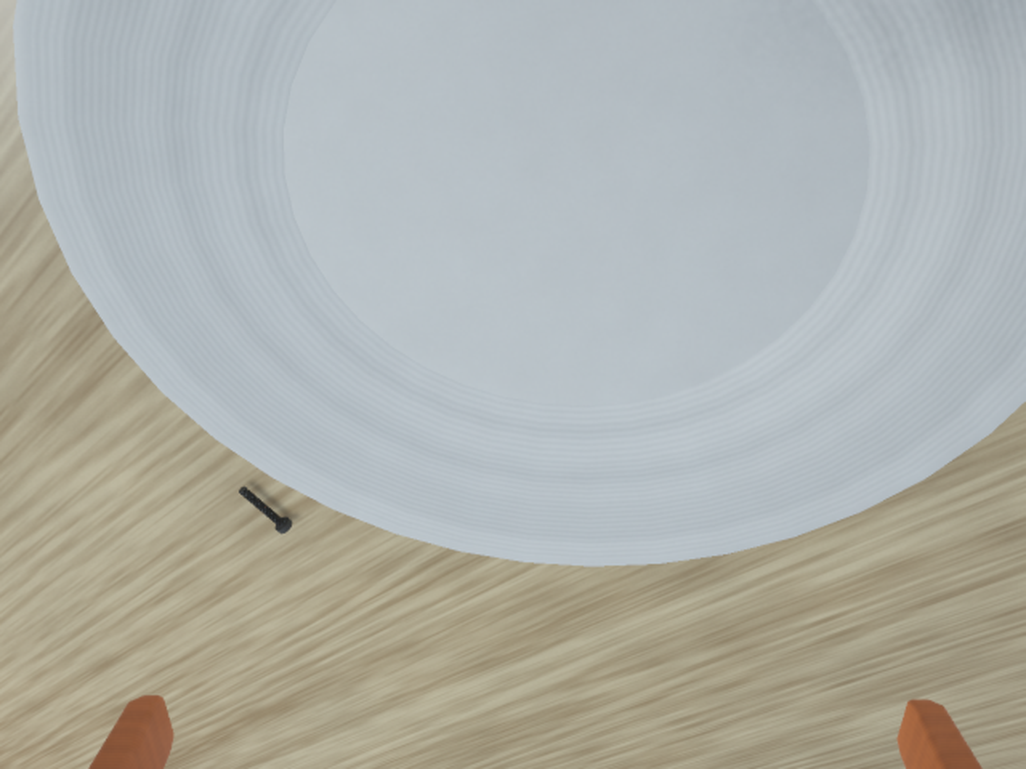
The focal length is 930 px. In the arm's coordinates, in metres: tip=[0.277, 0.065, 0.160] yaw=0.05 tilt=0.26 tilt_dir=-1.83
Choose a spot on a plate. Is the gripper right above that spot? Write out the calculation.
Plate: at (552, 250)
Spot straight below the gripper: (574, 207)
Error right in the image ≈ -0.005 m
Error up in the image ≈ -0.012 m
Image right, in the arm's axes = (cos(yaw), sin(yaw)) = (cos(0.05), sin(0.05)) = (0.999, 0.050)
Image up, in the arm's axes = (-sin(yaw), cos(yaw)) = (-0.050, 0.999)
Move = error right · image right + error up · image up = -0.005 · (0.999, 0.050) + (-0.012) · (-0.050, 0.999) = (-0.004, -0.012) m
Target = tip + move = (0.277, 0.065) + (-0.004, -0.012) = (0.273, 0.053) m
Distance to move = √((-0.004)² + (-0.012)²) = 0.013 m
Lined up (within 0.02 m)? 0.013 < 0.02, so yes
